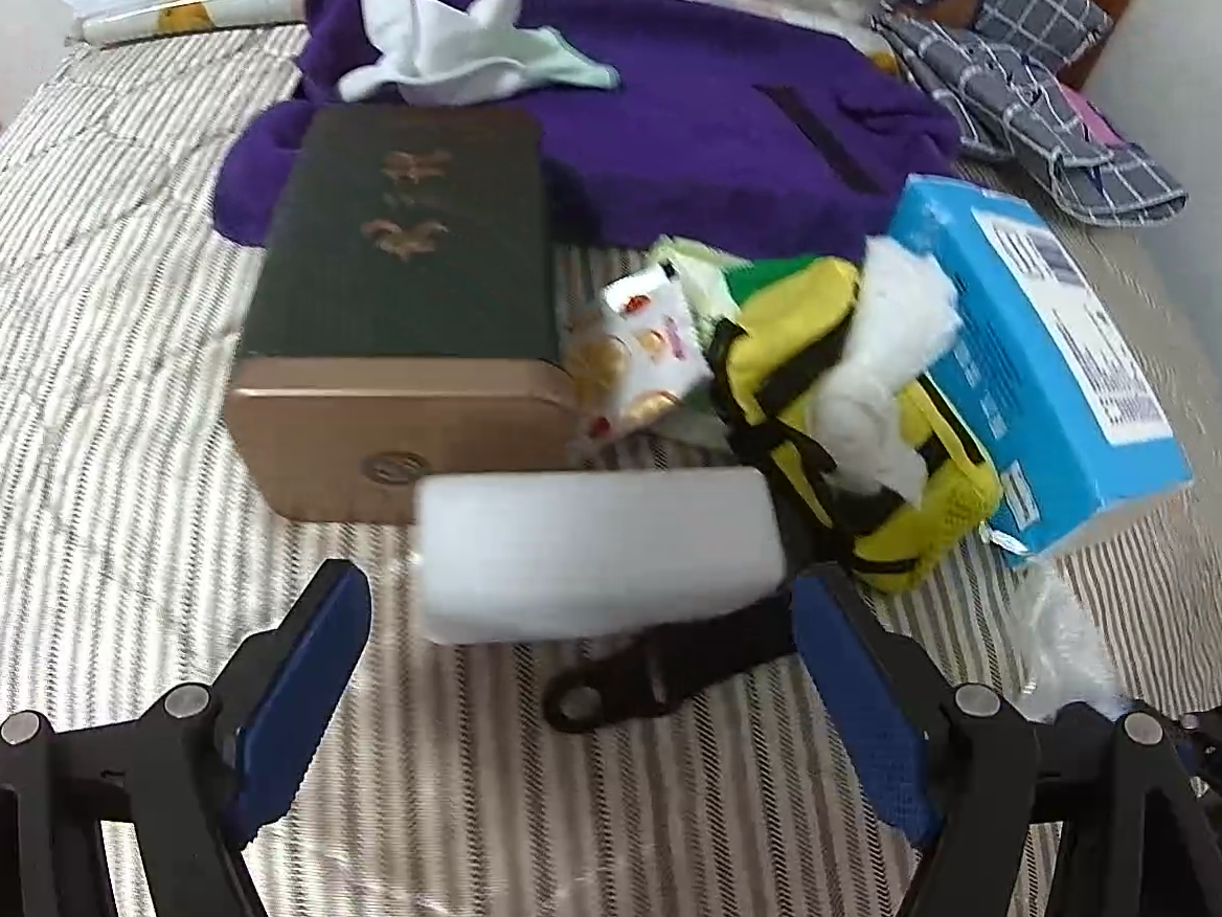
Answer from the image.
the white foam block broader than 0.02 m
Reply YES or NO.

YES

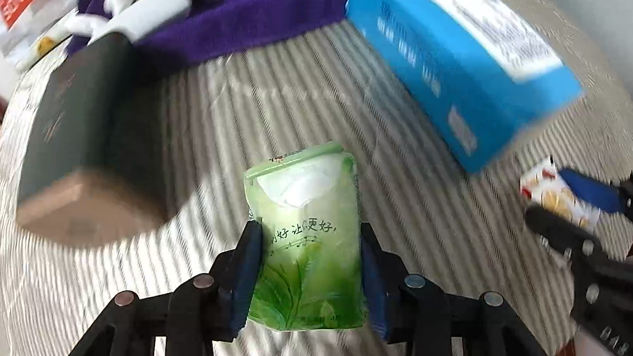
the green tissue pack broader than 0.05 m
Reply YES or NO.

NO

